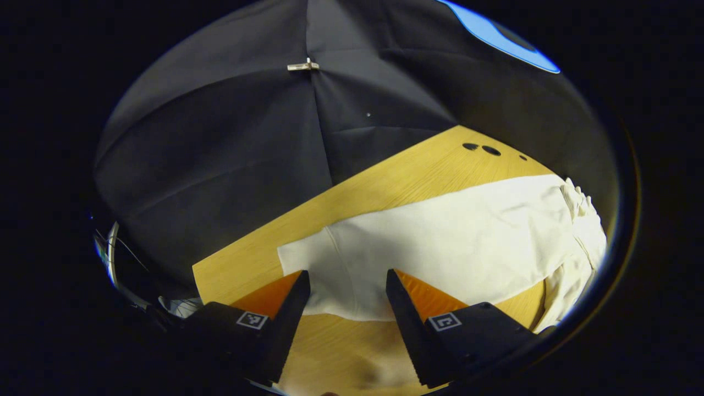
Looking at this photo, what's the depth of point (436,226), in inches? 7.5in
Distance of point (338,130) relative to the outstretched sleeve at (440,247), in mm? 497mm
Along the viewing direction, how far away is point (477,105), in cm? 33.4cm
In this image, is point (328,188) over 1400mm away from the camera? no
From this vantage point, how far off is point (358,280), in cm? 14.9cm
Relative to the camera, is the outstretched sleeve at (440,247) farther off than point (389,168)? no
